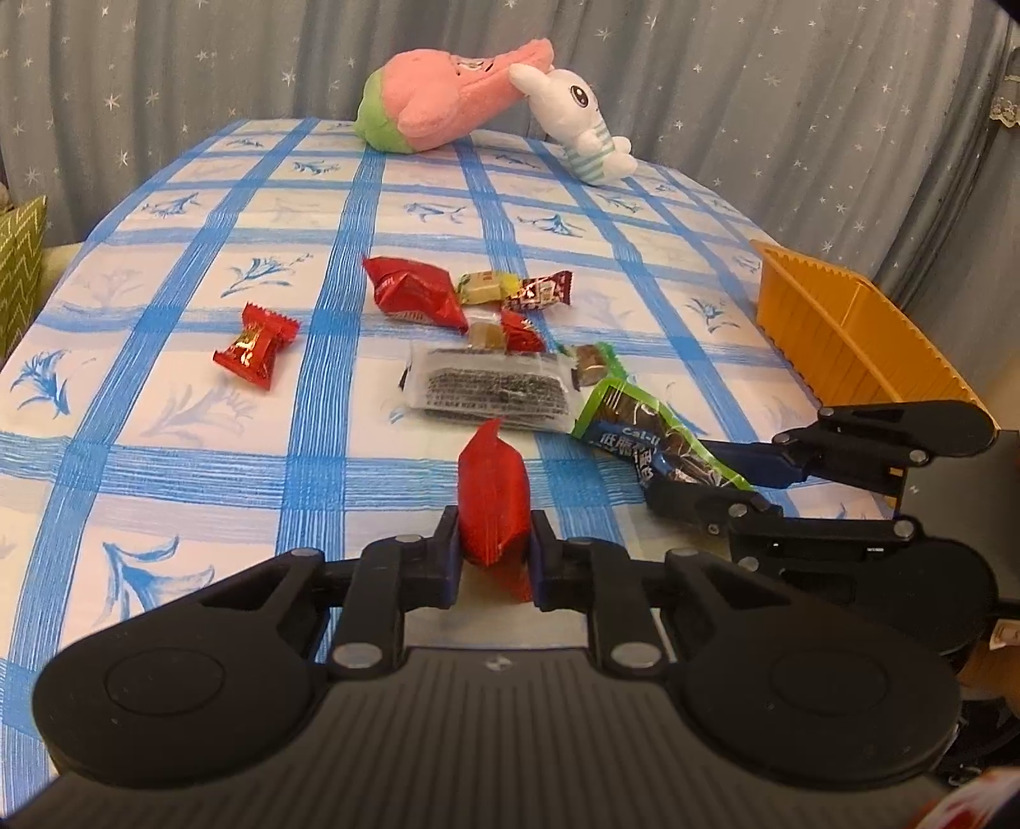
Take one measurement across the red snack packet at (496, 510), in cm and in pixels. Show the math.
True size ≈ 2.0 cm
Endpoints: (458, 511), (530, 510)
Size in the image = √((530 − 458)² + (511 − 510)²) = 72 px
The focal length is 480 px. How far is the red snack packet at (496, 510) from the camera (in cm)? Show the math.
Depth = focal length × true size / size in the image = 480 × 2.0 / 72 = 13.3 cm
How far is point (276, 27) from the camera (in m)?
0.489
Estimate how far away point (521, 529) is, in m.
0.123
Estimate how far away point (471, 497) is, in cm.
13.2
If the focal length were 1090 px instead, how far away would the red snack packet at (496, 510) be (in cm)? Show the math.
Depth = focal length × true size / size in the image = 1090 × 2.0 / 72 = 30.3 cm
